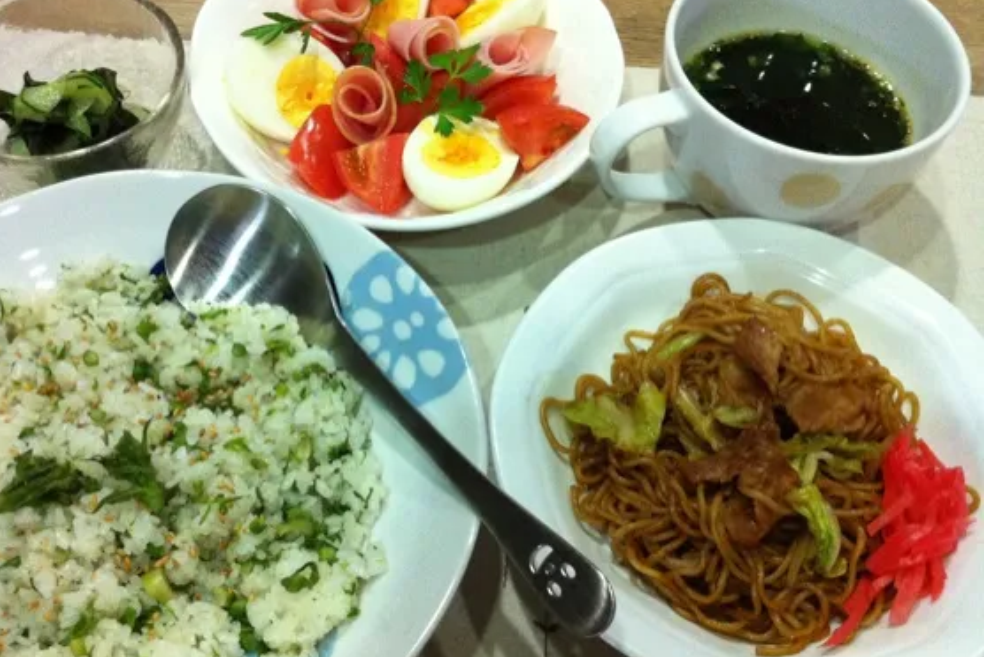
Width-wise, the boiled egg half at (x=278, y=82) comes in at 1.7 inches.
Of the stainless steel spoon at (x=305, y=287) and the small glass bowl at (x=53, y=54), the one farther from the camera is the small glass bowl.
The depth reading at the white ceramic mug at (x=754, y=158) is 16.8 inches.
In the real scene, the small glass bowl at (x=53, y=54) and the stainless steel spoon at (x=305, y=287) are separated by 6.6 inches, point to point.
